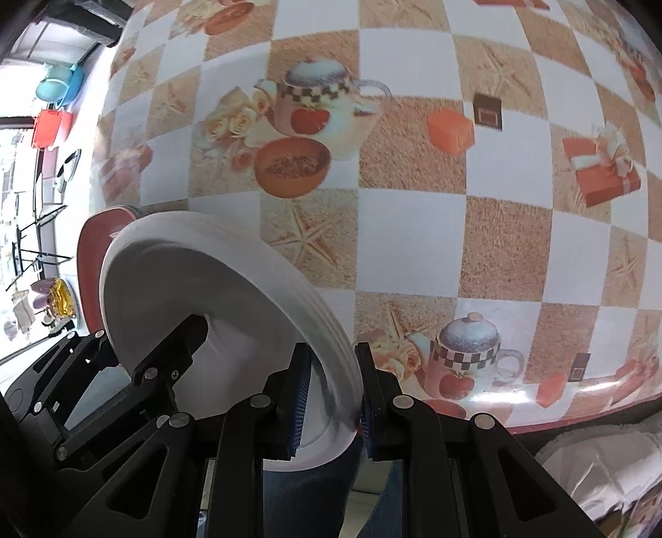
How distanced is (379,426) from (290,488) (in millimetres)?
305

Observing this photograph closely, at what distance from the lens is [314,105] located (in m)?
0.152

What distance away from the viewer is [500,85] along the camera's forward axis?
0.120 meters

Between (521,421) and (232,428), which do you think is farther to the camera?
(521,421)

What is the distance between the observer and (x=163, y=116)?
0.177m

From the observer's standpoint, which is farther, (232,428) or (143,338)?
(143,338)

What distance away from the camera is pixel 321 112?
152 mm

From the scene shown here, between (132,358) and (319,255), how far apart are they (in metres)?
0.132

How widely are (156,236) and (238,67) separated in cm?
17.0

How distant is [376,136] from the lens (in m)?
0.148

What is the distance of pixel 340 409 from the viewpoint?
8.2 centimetres

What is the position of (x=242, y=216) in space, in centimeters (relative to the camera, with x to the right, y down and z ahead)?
(-6.2, -3.7, 17.7)

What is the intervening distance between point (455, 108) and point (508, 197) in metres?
0.065

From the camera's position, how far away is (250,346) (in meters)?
0.134

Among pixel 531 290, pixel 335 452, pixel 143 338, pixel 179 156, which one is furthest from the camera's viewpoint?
pixel 179 156

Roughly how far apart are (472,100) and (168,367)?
226 millimetres

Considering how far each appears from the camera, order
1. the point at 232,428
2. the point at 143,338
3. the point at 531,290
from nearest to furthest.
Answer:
1. the point at 232,428
2. the point at 143,338
3. the point at 531,290

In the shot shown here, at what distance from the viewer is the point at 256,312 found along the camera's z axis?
127 mm

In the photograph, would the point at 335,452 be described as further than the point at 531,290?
No

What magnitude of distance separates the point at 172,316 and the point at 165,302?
1.0 centimetres

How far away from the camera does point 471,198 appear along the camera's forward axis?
0.142 meters

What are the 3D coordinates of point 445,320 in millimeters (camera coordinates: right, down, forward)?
(74, 32, 159)

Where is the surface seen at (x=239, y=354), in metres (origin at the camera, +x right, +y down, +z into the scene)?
(-0.051, 0.047, 0.137)
